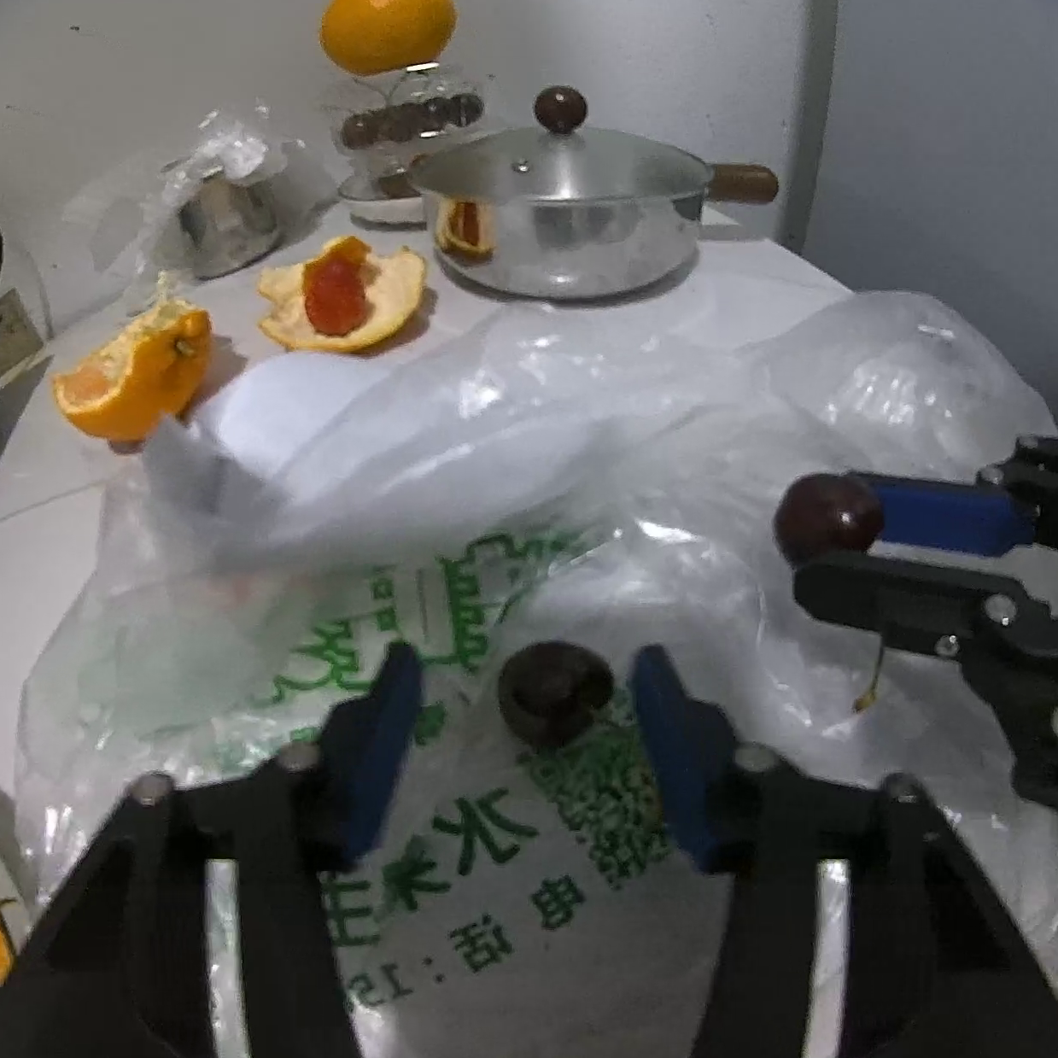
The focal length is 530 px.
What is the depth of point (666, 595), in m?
0.148
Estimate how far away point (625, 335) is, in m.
0.236
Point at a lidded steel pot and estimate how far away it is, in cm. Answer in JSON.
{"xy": [561, 225], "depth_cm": 21.2}
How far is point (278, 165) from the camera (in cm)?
28.7
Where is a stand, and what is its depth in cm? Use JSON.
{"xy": [411, 123], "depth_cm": 28.4}
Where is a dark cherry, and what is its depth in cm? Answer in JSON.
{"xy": [552, 698], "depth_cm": 11.3}
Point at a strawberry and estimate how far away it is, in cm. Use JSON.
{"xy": [344, 296], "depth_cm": 22.6}
